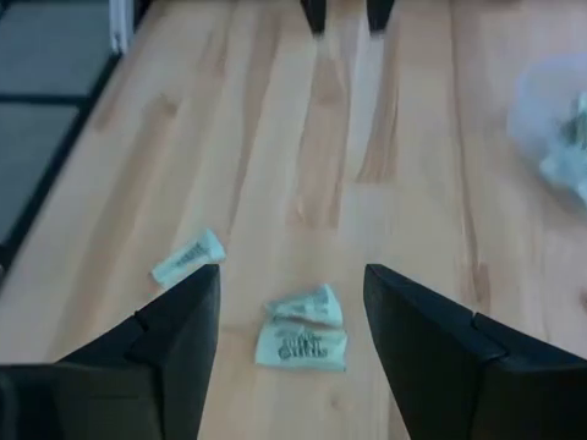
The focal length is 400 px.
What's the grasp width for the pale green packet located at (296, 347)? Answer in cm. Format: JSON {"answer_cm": 2.9}
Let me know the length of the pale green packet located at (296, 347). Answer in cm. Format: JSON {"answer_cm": 6.0}
